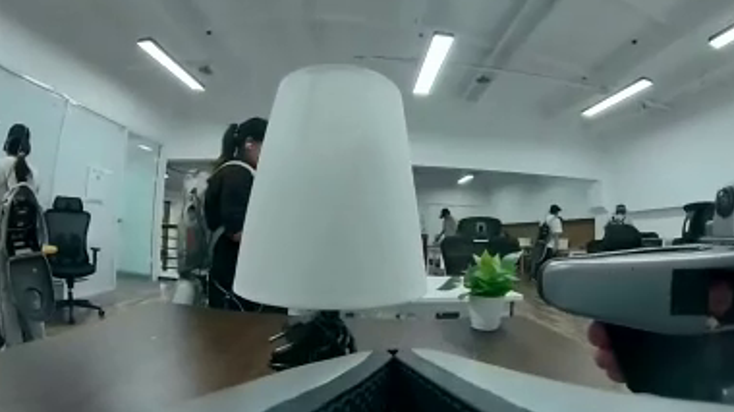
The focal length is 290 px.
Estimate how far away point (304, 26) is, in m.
3.317
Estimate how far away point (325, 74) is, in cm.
21.2
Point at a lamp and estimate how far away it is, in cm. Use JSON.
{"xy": [333, 196], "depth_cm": 19.6}
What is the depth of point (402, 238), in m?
0.214
